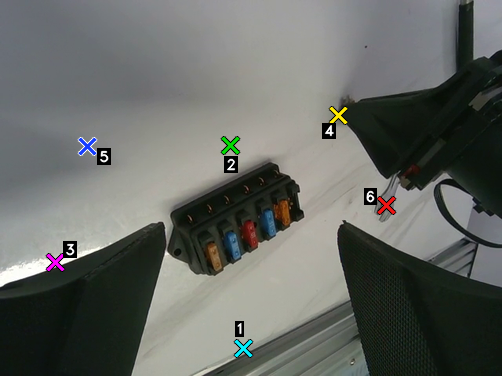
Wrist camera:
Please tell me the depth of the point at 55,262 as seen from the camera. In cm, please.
Roughly 17.5 centimeters from the viewpoint.
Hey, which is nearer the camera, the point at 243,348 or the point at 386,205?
The point at 243,348 is closer to the camera.
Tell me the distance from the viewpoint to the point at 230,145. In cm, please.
Approximately 22.7 centimeters.
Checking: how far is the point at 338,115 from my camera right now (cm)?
About 28.9 centimeters from the camera.
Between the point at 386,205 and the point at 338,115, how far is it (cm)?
Just about 15.0 centimeters.
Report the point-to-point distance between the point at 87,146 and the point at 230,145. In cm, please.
About 9.5 centimeters apart.
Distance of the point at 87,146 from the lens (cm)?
I'd estimate 17.0 centimeters.
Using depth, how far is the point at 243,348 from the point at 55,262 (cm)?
Straight line: 19.0 centimeters.
